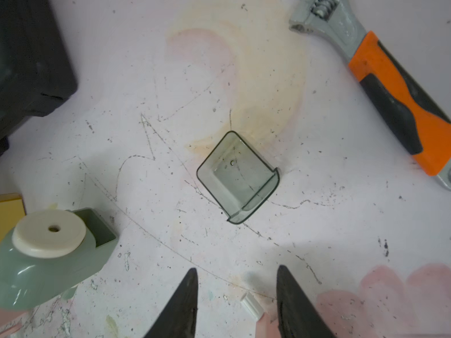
Viewed through the wrist-mounted camera, the orange-handled wrench is displaced vertically from the gripper's boresight by 7cm up.
Relative to the end effector, the orange-handled wrench falls on the right.
The arm brings its fingertips to the tray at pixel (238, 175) by translating the gripper 0cm to the right, 0cm up and 10cm forward.
The axial distance from the jaws to the orange-handled wrench is 8cm.
